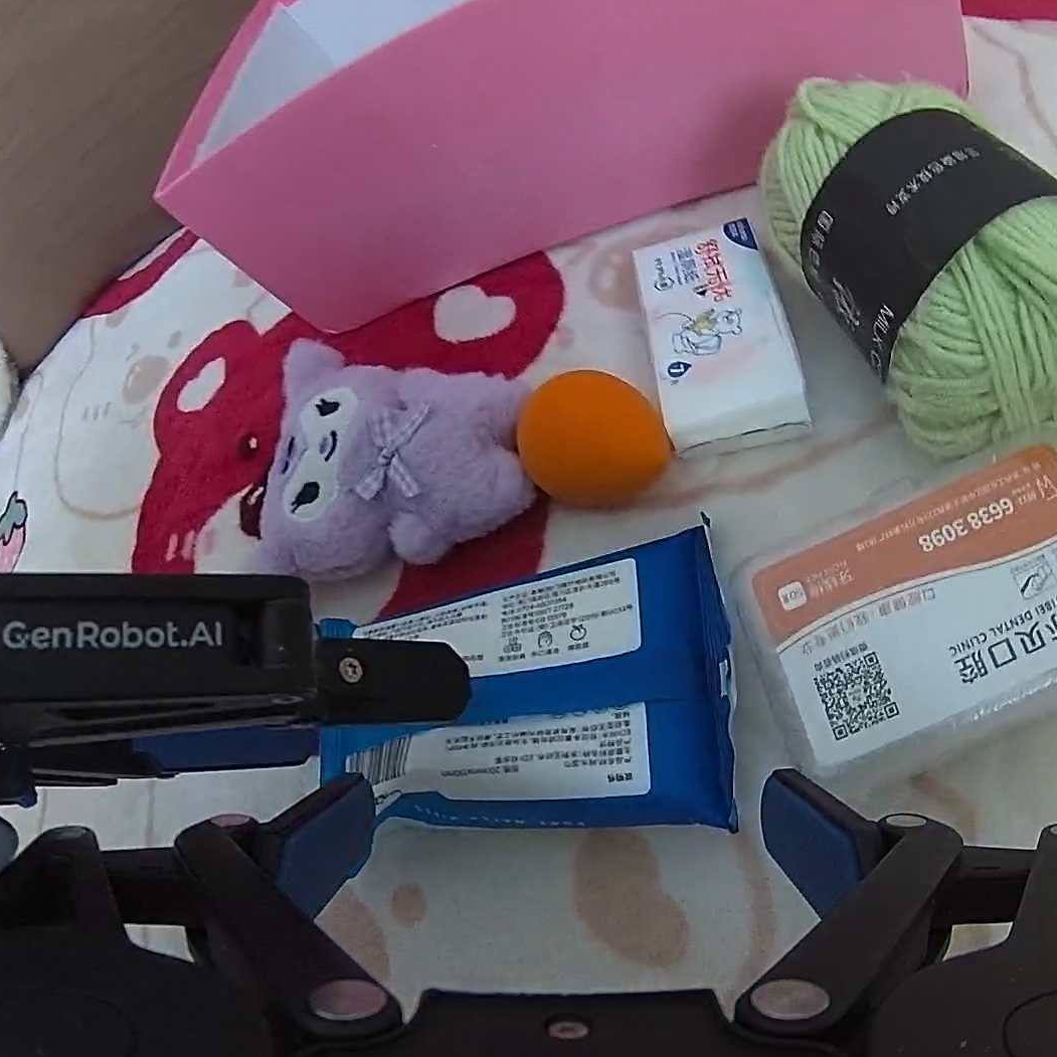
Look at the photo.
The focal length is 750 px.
More than 30 millimetres wide: is that true of the purple plush toy seen at (386, 461)? Answer in JSON.
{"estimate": true}
What's the z-distance of the pink box seen at (454, 98) from the camera? [mm] Roughly is fine. Answer in JSON.
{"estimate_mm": 196}
Is the blue wipes packet seen at (599, 710) nearer to the camera than the purple plush toy seen at (386, 461), or the other way round? Answer in JSON.
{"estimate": "blue wipes packet"}
